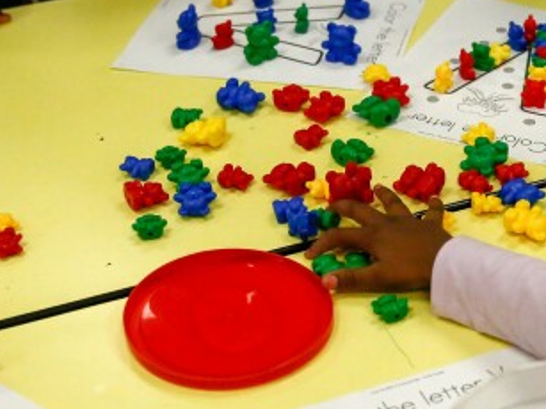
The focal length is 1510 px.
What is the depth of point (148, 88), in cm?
133.4
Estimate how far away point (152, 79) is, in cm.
134.7
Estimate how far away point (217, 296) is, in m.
1.078
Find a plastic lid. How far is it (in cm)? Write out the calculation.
Position in the image: (228, 319)
Edges: (125, 326), (329, 310)
Size in the image = sqrt((329 - 125)^2 + (326 - 310)^2) = 205 px
Physical size ≈ 14.3 cm
Depth = focal length * physical size / size in the image = 1510 * 14.3 / 205 = 105.3 cm
